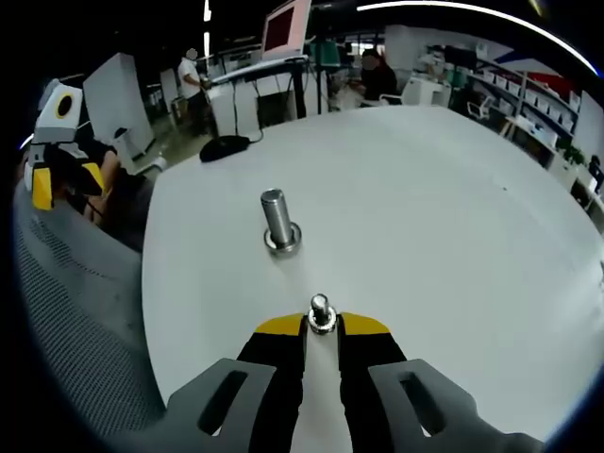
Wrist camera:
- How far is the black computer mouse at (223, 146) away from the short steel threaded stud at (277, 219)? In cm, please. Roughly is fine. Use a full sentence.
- As the crow flies, the black computer mouse at (223, 146) to the short steel threaded stud at (277, 219) is 29 cm.
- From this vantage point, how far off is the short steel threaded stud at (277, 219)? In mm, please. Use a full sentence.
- In camera coordinates, the short steel threaded stud at (277, 219) has a depth of 162 mm.
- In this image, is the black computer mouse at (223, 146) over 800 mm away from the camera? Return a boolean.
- false
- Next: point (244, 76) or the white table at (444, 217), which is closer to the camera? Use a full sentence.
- Comparing point (244, 76) with the white table at (444, 217), the nearer to the camera is the white table at (444, 217).
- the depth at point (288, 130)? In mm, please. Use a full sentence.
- Relative to the camera, point (288, 130) sits at a depth of 431 mm.
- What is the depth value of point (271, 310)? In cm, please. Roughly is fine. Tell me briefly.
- From the lens, point (271, 310) is about 16 cm away.
